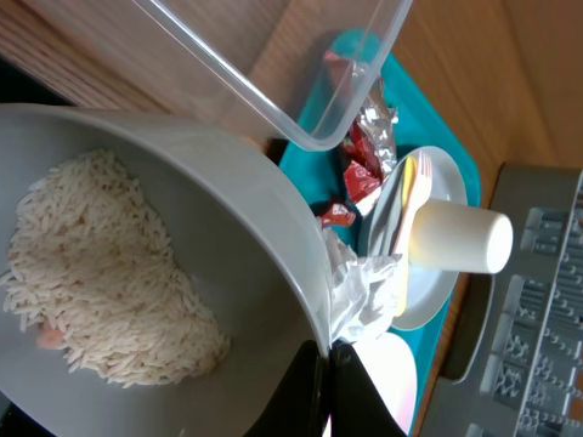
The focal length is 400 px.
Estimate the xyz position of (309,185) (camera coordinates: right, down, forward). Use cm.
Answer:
(1.4, -2.6, 30.4)

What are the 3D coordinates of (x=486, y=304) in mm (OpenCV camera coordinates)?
(254, 112, 493)

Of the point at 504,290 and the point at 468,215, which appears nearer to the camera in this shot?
the point at 468,215

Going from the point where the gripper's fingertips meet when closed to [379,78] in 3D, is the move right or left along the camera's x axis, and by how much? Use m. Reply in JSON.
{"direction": "right", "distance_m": 0.068}

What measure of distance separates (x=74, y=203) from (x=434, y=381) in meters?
0.493

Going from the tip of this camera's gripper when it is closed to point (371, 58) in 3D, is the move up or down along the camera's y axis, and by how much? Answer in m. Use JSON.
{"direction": "up", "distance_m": 0.115}

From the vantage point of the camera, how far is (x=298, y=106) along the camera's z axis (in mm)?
293

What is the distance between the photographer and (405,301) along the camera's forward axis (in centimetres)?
38.9

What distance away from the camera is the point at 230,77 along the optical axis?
14.9 cm

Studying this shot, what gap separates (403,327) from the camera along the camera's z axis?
38.5cm

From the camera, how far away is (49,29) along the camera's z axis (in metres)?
0.195

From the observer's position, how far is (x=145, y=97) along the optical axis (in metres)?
0.226

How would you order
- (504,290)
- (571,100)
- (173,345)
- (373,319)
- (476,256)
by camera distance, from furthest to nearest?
(571,100), (504,290), (476,256), (373,319), (173,345)

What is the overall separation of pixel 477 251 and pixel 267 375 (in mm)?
276

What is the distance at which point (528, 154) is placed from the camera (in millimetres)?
616

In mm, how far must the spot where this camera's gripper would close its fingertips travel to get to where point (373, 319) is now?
218

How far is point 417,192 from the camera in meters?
0.367

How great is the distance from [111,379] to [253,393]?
4.9 cm

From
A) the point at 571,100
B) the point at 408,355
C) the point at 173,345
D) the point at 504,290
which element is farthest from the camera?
the point at 571,100

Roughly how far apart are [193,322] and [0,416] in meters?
0.133

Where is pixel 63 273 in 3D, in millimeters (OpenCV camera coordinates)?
(-71, 17, 129)

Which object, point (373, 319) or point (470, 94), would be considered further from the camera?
point (470, 94)

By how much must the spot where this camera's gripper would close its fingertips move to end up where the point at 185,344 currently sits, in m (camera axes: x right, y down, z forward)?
(-0.044, 0.010, 0.046)

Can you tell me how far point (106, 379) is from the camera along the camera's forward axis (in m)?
0.140

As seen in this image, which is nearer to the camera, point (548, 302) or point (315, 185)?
point (315, 185)

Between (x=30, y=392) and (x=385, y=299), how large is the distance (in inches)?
9.52

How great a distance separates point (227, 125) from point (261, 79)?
42 millimetres
